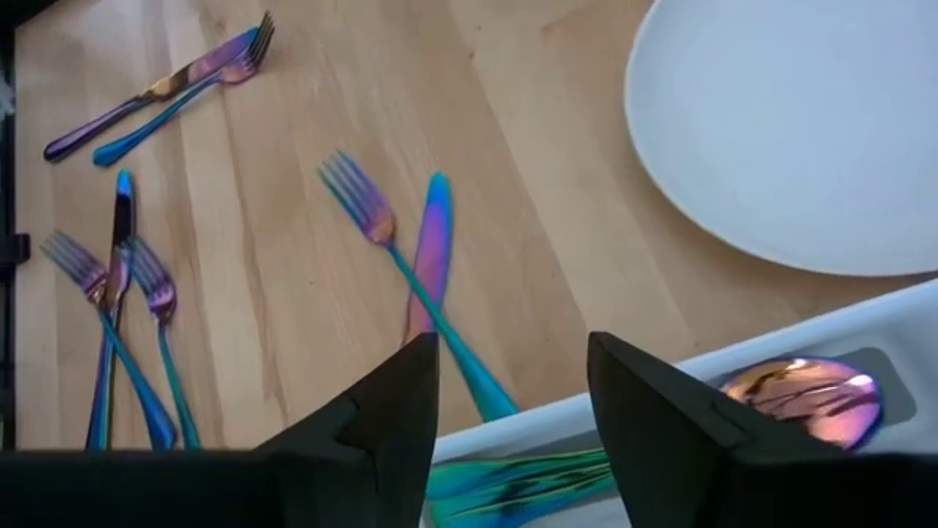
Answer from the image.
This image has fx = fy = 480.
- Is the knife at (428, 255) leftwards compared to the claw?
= yep
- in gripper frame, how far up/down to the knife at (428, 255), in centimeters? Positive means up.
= -3.9
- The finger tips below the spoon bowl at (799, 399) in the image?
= nope
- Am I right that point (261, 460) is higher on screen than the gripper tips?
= nope
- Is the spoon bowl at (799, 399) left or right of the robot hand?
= right
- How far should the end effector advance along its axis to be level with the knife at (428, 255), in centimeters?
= 17.7
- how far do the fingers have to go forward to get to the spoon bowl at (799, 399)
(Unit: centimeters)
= 6.9
